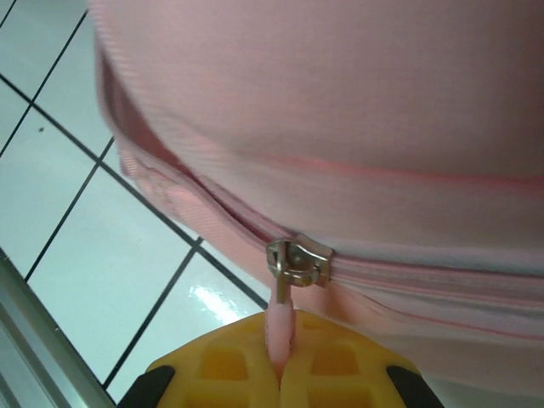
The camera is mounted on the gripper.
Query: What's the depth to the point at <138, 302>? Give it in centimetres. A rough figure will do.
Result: 19 centimetres
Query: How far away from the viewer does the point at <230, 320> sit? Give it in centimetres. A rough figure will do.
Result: 17 centimetres
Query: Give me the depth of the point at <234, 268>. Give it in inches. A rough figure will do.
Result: 7 inches
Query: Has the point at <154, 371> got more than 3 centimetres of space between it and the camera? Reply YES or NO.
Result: YES
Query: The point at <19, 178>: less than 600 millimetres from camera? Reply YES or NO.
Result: YES
